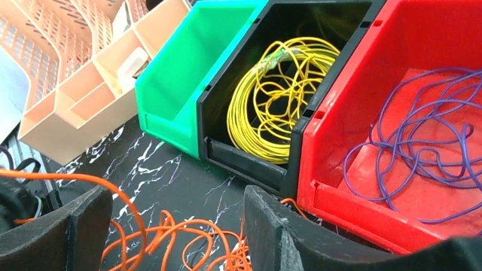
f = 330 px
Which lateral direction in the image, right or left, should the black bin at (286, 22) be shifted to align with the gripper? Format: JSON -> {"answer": "left"}
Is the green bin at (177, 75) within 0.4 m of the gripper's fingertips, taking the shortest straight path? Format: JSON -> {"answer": true}
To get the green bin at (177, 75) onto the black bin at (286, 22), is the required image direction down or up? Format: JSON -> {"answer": "up"}
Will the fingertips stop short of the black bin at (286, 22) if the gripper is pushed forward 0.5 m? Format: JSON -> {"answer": false}
